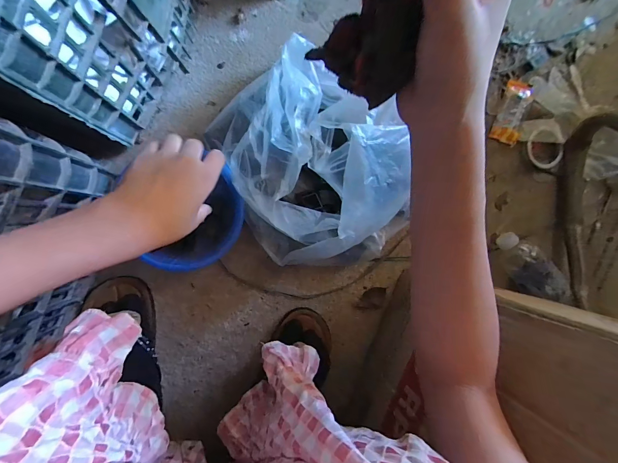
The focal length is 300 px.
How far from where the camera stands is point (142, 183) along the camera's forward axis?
230mm

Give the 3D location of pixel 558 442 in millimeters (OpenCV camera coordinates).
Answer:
(176, 149, 212)

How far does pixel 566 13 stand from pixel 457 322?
70.5cm

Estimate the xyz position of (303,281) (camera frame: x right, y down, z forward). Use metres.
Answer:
(-0.010, 0.083, 0.500)

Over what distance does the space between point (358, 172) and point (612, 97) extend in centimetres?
61.1

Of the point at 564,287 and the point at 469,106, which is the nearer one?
the point at 469,106

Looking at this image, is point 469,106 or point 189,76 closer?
point 469,106

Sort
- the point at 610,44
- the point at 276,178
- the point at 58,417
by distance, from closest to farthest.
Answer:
the point at 58,417 → the point at 276,178 → the point at 610,44

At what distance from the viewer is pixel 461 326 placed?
0.234 meters

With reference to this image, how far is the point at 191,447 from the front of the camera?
15.30 inches

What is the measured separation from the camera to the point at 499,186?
562 millimetres

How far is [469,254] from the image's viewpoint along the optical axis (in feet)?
0.712

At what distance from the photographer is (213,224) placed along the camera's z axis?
462 millimetres

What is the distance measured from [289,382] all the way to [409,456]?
0.474 feet

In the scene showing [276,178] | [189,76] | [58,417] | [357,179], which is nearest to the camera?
[58,417]

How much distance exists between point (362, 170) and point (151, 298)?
0.362 metres

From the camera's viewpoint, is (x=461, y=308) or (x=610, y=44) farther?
(x=610, y=44)

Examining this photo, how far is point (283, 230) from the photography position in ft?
1.315

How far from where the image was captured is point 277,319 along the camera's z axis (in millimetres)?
494

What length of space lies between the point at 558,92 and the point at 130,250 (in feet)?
2.444

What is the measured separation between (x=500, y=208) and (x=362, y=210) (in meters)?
0.357

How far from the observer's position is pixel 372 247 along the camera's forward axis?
459 millimetres

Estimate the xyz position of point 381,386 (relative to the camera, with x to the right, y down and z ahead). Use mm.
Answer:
(103, 220, 428)
